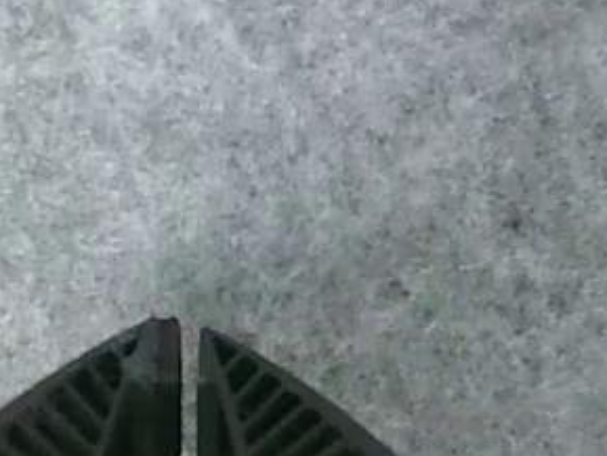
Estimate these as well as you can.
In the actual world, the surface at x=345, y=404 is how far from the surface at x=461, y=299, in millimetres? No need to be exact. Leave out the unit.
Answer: 23
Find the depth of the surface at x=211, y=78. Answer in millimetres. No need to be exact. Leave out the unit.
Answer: 142
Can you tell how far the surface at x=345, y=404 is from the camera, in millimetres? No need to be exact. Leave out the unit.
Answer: 141
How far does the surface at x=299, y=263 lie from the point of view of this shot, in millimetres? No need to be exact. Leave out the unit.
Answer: 142
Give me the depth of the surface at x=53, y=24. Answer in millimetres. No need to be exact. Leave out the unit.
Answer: 141
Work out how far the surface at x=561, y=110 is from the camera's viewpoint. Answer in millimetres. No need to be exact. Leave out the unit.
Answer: 147
